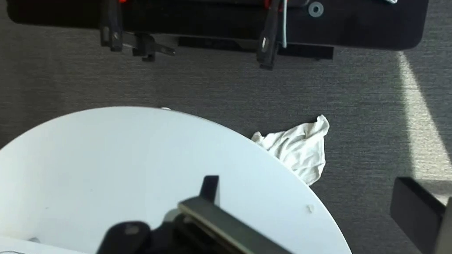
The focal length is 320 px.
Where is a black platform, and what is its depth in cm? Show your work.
Position in the image: (355, 25)
Opposite edges: (42, 25), (424, 25)
Span in pixels = 424 - 42 = 382 px
Physical span ≈ 54.9 cm
Distance = focal length * physical span / span in pixels = 320 * 54.9 / 382 = 46.0 cm
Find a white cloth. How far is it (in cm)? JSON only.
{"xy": [300, 151], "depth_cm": 137.8}
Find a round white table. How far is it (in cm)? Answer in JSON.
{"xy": [130, 158], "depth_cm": 67.6}
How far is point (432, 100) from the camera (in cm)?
129.3
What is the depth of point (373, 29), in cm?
43.0
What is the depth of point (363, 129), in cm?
135.2
